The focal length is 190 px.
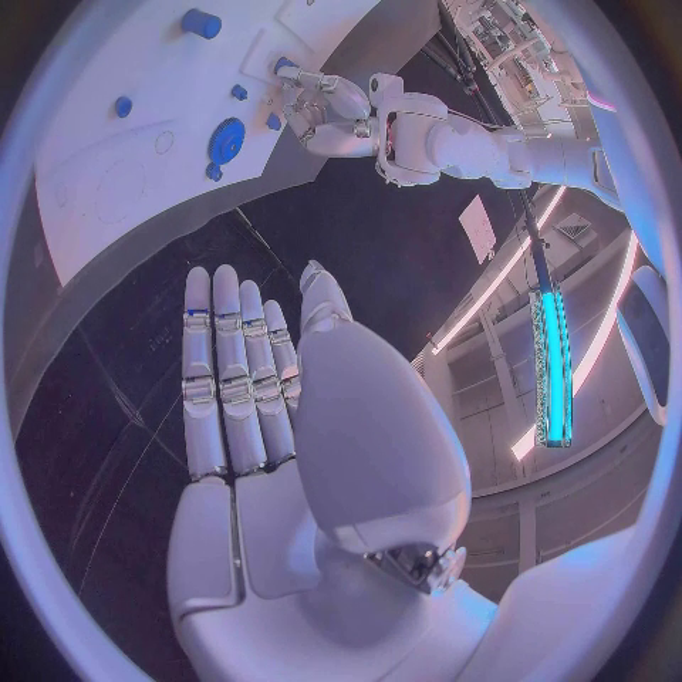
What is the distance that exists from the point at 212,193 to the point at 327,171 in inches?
30.99

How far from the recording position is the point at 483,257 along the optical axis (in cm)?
100.1

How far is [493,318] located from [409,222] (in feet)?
10.281

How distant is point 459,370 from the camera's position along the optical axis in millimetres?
2963

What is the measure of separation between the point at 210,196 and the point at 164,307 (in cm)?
51.1

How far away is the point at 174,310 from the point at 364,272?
3.038 ft

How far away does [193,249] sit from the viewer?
0.654 metres

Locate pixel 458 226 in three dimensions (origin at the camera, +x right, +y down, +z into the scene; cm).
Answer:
(74.8, -54.7, 95.1)

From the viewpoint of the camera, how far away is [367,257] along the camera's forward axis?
101.9 cm

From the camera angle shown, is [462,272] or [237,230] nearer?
[237,230]

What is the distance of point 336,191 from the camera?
35.01 inches

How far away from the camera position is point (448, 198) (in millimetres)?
899

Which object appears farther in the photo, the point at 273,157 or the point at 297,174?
the point at 297,174

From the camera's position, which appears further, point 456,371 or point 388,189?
point 456,371

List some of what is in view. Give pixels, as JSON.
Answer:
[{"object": "glowing cyan light bar", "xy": [551, 364]}]

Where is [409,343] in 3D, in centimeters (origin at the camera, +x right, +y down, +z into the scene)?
(48.3, 2.0, 118.5)

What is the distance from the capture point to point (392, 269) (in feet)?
3.415

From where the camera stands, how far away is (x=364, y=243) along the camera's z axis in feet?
3.256
